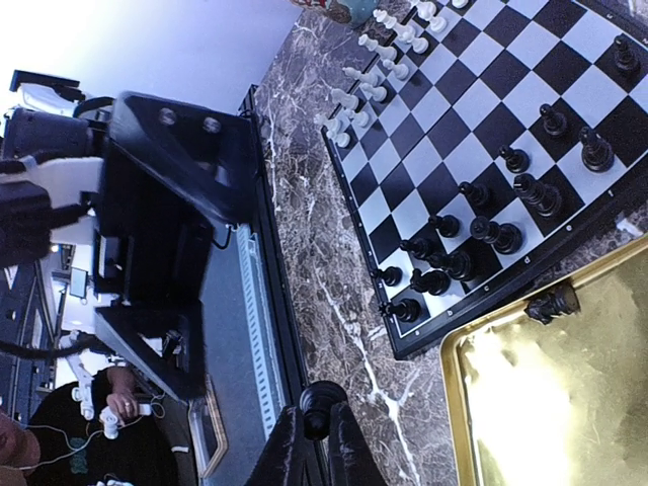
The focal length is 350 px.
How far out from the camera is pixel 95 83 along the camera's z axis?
2.085ft

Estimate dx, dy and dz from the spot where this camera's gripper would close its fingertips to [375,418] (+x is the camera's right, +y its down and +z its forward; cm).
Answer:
(5.2, 9.9, 17.8)

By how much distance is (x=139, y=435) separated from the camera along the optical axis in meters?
0.874

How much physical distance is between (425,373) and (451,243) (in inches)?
3.91

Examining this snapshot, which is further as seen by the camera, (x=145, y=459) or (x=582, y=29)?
(x=145, y=459)

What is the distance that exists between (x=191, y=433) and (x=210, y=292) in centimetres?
34.2

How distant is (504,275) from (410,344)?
88mm

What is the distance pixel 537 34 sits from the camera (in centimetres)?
17.5

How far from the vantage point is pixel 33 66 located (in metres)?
0.540

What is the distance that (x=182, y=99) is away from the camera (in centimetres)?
74.1

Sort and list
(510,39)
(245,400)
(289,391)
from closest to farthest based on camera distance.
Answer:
(510,39) → (289,391) → (245,400)

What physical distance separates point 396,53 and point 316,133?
0.556 ft

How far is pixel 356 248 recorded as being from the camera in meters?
0.337

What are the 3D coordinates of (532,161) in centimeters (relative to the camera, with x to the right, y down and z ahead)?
(13.2, -5.0, 17.8)

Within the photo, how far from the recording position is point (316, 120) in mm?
448

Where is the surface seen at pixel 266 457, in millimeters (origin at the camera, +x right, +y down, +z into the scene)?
(-11, 47, 66)

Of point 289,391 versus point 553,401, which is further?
point 289,391

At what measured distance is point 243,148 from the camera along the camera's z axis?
0.476ft

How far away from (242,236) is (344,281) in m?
0.302

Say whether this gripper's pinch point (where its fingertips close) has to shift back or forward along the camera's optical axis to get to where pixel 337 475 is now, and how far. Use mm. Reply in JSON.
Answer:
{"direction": "back", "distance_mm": 31}

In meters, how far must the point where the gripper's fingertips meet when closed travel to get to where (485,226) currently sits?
0.128

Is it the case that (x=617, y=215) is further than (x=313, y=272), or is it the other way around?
(x=313, y=272)

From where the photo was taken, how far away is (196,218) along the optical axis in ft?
0.590

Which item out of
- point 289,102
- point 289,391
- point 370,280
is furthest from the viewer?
point 289,102

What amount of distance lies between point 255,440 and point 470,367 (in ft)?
1.177

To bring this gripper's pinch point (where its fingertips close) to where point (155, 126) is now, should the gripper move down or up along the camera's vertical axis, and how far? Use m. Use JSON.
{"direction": "up", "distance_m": 0.098}

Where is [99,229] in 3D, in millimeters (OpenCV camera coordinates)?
(-105, -7, 148)
